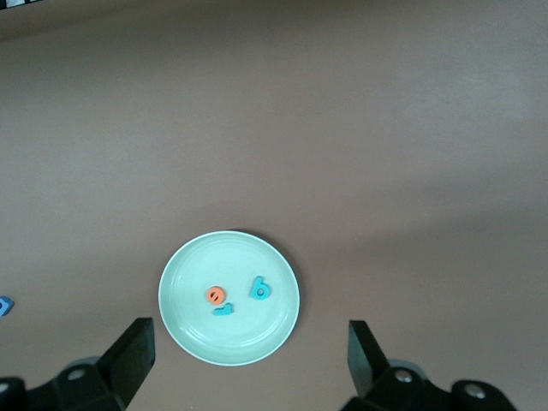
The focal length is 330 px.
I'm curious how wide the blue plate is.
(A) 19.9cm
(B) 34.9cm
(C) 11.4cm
A
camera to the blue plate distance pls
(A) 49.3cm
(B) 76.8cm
A
